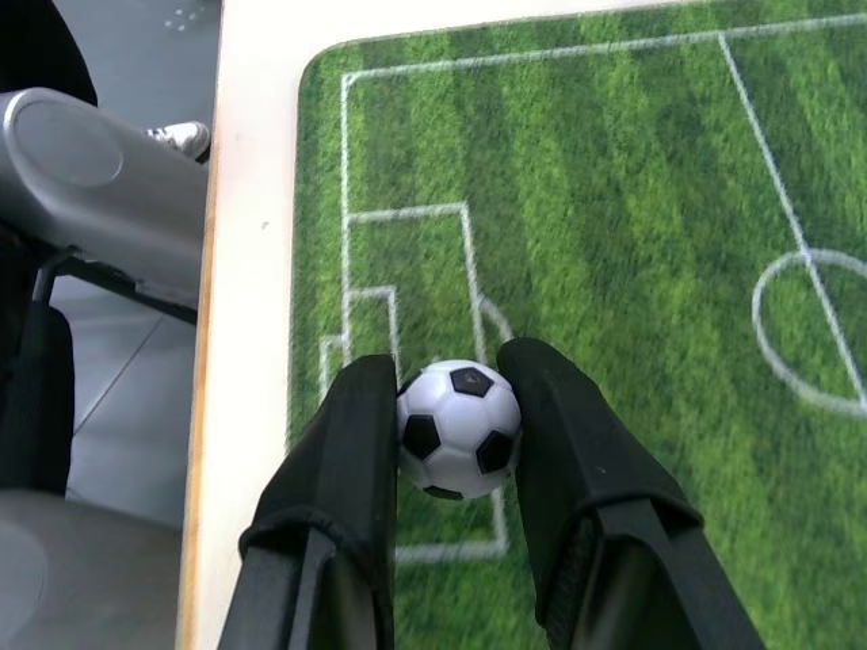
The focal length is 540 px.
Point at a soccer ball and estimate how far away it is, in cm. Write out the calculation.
Position in the image: (461, 427)
Endpoints: (459, 360), (459, 499)
Apparent span = 499 - 360 = 139 px
Real span ≈ 2.2 cm
Distance = focal length * real span / apparent span = 540 * 2.2 / 139 = 8.5 cm
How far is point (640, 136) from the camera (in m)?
0.143
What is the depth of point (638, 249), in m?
0.131
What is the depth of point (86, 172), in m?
0.293
